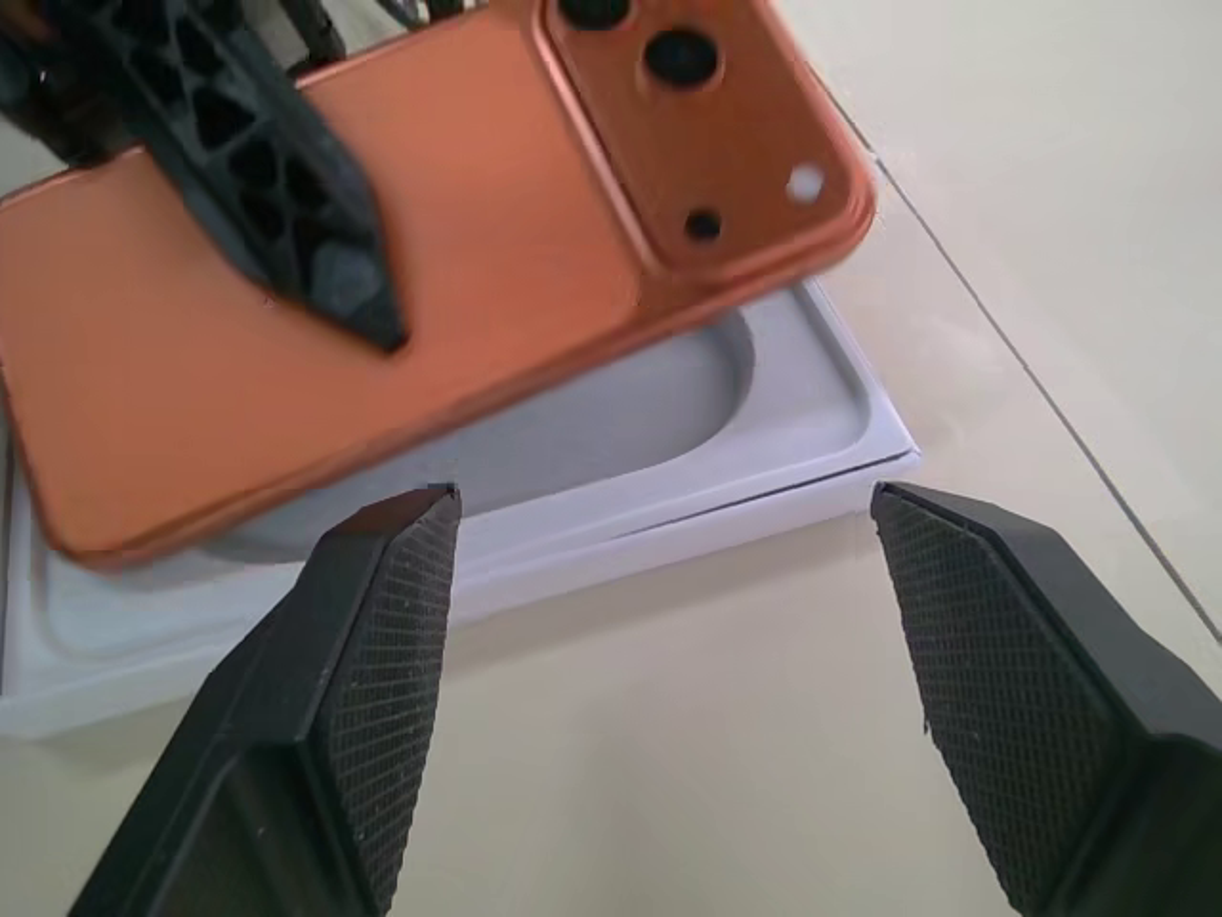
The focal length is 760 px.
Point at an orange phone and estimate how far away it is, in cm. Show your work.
Pixel: (600, 172)
Edges: (340, 64), (481, 413)
Size in the image = √((481 − 340)² + (413 − 64)²) = 376 px
True size ≈ 7.0 cm
Distance = focal length × true size / size in the image = 760 × 7.0 / 376 = 14.1 cm
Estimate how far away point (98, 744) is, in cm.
13.4
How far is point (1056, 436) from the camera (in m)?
0.192
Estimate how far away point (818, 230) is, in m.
0.131
